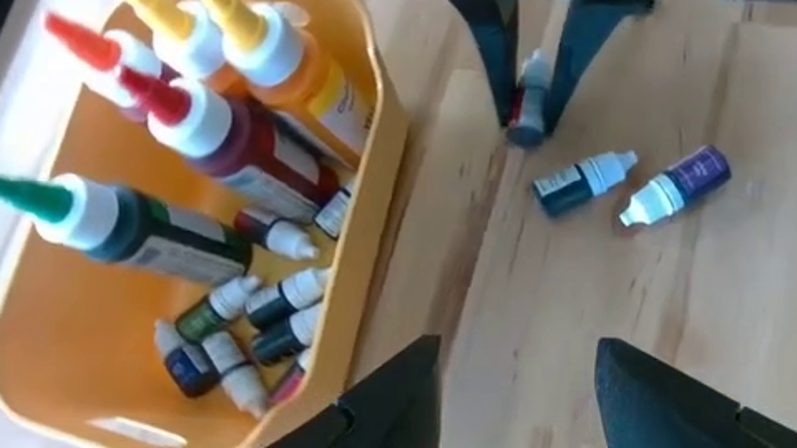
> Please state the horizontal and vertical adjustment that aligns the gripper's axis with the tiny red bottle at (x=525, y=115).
right: 11 mm, up: 38 mm
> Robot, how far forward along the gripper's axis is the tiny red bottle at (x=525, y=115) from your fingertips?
161 mm
